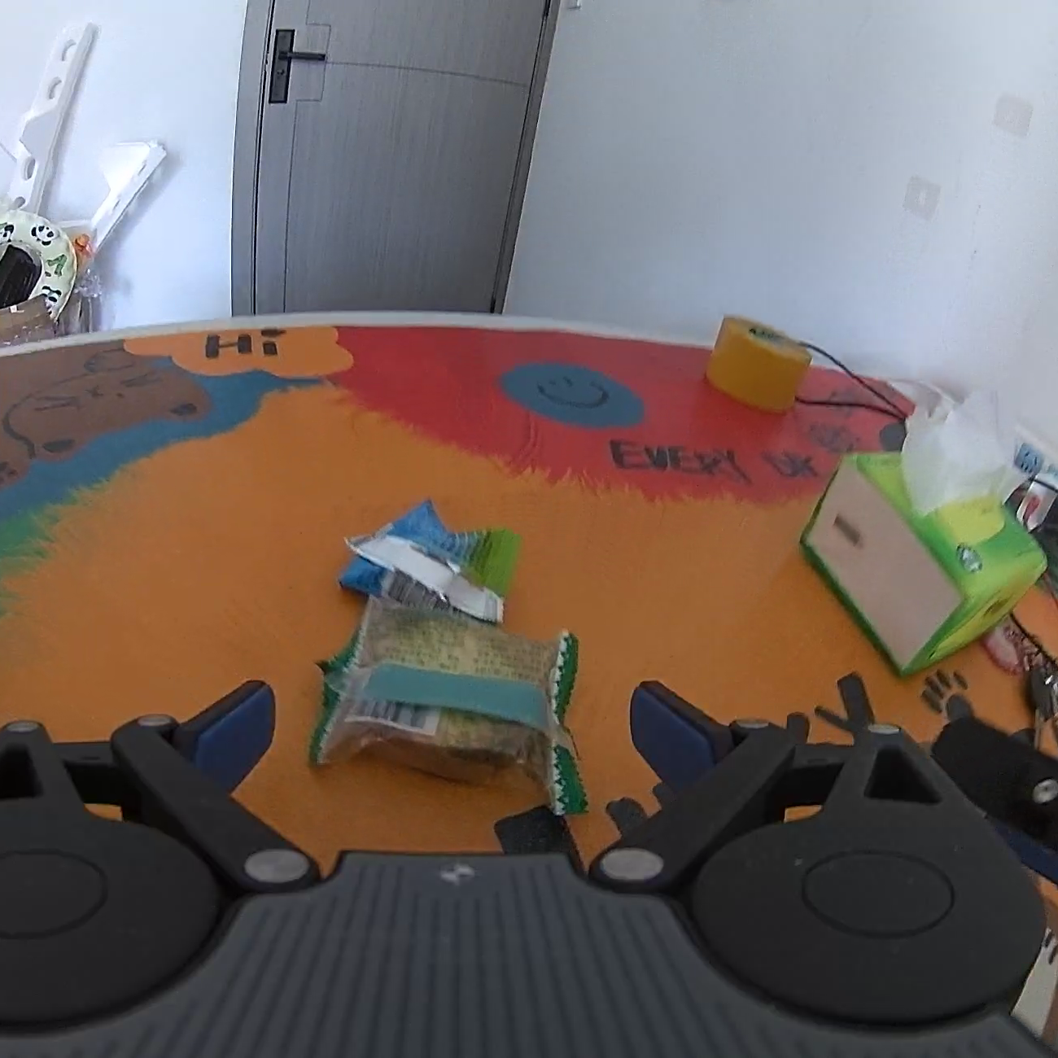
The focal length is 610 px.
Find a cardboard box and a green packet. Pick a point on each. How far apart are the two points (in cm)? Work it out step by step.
Cardboard box: at (924, 582), depth ≈ 20.2 cm
Green packet: at (450, 696), depth ≈ 16.3 cm
Gap across the image ≈ 20.4 cm
Depth gap = 20.2 - 16.3 = 3.9 cm
Total distance = √(gap across the image² + depth gap²) = √(20.4² + 3.9²) = 20.8 cm
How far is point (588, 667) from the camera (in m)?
0.207
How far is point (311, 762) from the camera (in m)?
0.165
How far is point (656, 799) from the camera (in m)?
0.169
